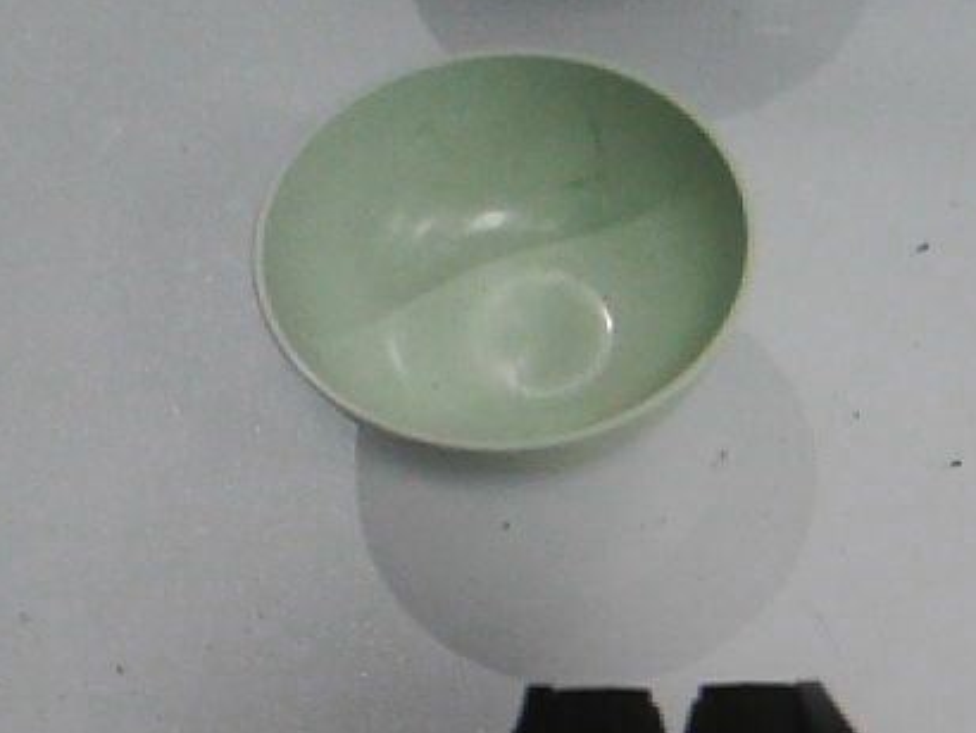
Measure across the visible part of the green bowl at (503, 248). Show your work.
Real size ≈ 13.4 cm
Edge pixels: (255, 253), (746, 253)
Size in pixels = 746 − 255 = 491 px
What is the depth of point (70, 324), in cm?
36.6
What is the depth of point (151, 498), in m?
0.341
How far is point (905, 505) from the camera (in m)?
0.345
